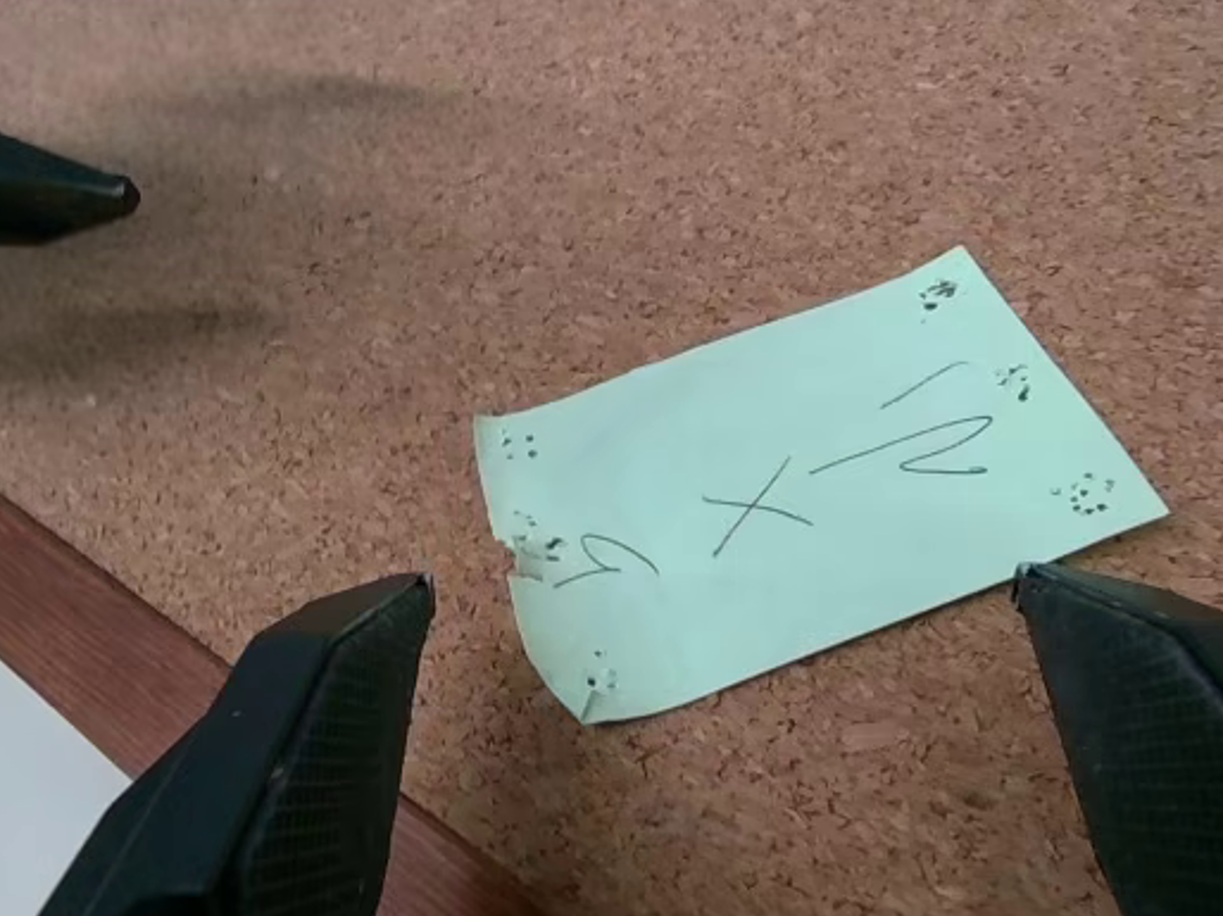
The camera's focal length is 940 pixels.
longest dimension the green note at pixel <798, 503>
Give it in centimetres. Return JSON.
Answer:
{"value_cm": 7.7}
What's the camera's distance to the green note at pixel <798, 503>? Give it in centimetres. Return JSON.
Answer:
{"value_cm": 11.9}
